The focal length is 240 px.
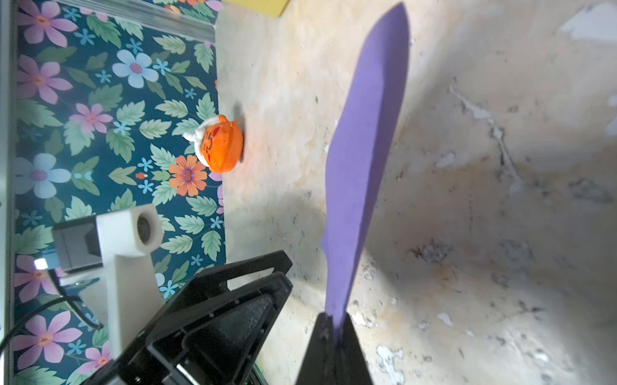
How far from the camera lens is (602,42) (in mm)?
70

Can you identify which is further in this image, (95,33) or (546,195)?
(95,33)

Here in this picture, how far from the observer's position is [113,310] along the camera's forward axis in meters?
0.155

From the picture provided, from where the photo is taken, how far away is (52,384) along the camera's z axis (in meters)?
0.544

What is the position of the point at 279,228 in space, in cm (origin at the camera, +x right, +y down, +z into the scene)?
(-3.4, 4.2, 30.8)

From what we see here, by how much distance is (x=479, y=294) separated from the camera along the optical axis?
105 mm

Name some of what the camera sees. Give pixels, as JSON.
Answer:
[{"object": "sheet", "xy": [366, 147]}]

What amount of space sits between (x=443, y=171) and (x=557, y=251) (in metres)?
0.053

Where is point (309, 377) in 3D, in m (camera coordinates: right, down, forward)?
(0.001, 0.046, 0.064)

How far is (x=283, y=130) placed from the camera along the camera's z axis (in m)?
0.287

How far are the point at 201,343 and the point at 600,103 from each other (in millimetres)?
205

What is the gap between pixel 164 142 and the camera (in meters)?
0.668

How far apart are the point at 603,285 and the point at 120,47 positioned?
877mm

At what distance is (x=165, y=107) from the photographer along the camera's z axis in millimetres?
673

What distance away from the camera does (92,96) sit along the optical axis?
1.983ft

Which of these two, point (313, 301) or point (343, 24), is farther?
point (313, 301)

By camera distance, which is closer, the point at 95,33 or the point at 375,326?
the point at 375,326

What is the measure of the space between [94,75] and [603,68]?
838 millimetres
